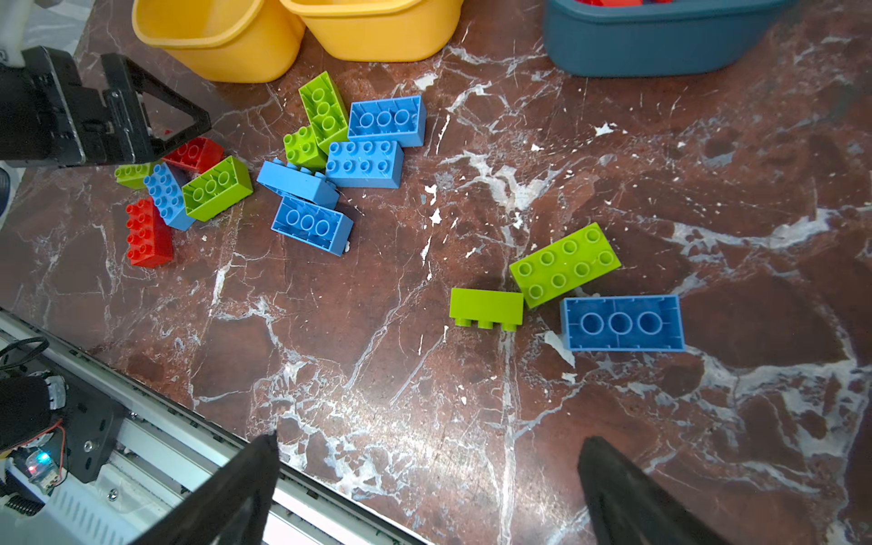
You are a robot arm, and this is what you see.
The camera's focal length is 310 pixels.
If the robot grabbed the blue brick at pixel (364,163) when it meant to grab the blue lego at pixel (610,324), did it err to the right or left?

left

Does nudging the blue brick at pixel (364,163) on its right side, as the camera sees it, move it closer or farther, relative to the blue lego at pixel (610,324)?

farther

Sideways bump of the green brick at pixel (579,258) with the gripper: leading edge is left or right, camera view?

right

